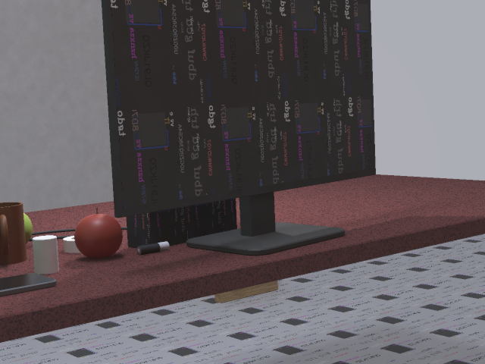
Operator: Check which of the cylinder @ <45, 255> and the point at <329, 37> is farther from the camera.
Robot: the point at <329, 37>
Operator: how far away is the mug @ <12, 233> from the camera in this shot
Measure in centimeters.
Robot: 128 centimetres
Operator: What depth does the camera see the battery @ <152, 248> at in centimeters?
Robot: 131 centimetres
